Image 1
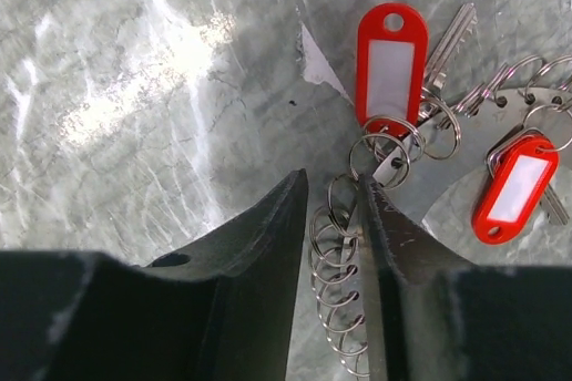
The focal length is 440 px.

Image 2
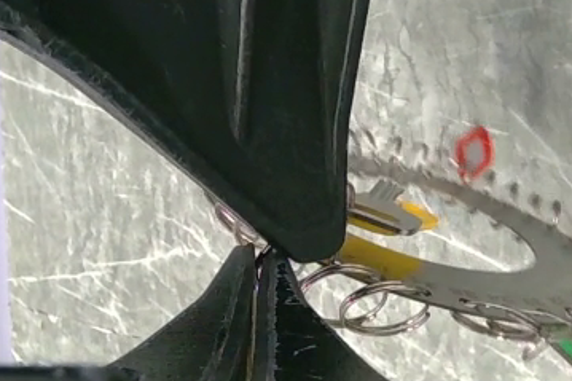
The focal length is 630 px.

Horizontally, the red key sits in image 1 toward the right.
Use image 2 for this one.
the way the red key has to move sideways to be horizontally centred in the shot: left.
